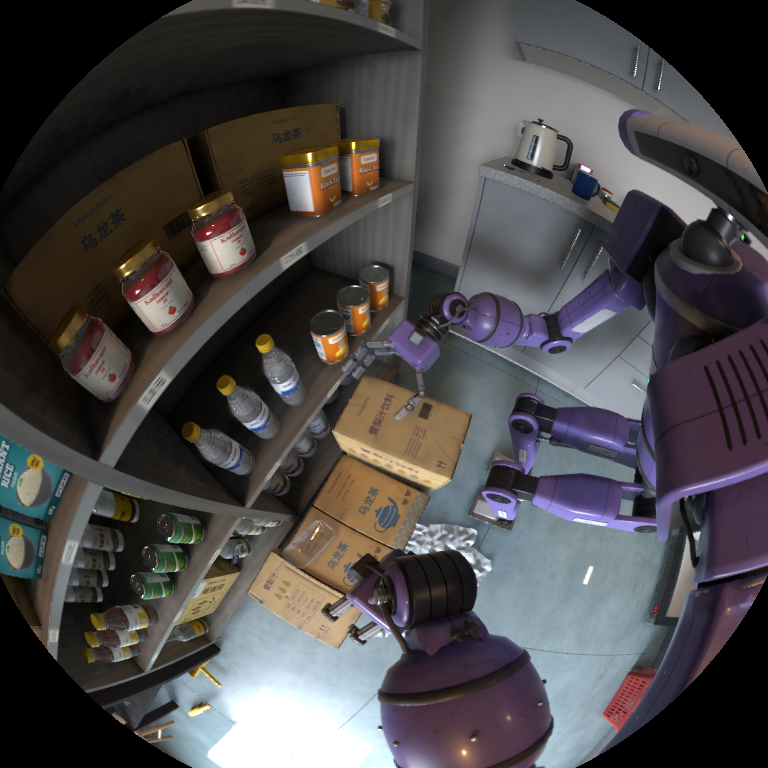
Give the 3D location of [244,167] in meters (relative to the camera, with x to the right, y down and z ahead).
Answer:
(-0.238, -0.369, 0.285)

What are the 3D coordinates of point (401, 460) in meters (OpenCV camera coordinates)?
(0.044, 0.194, 0.635)

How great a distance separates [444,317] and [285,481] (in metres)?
0.763

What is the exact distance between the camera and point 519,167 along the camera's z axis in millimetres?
638

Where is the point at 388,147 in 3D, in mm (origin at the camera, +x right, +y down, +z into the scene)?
(10, -541, 417)

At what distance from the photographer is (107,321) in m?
0.212

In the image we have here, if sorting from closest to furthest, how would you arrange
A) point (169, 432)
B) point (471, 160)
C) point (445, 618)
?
point (445, 618) → point (169, 432) → point (471, 160)

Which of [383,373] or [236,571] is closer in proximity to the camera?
[236,571]

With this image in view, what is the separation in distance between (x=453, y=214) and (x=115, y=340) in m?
1.637

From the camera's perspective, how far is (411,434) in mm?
670

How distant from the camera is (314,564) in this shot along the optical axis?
649 millimetres

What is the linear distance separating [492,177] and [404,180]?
0.352 meters

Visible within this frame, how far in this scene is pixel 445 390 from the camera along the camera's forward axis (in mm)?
1199

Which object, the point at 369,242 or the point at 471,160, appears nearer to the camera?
the point at 369,242

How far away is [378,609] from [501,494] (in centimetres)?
41.3

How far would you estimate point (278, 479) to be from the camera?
781 mm

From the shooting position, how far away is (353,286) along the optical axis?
0.659m

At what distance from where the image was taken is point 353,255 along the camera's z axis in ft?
2.493

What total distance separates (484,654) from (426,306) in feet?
5.070

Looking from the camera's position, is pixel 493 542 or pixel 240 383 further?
pixel 493 542

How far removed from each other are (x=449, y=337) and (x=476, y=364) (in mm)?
214

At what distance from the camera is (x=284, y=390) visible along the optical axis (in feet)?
1.740

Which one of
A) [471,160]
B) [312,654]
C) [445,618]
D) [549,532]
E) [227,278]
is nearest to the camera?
[445,618]
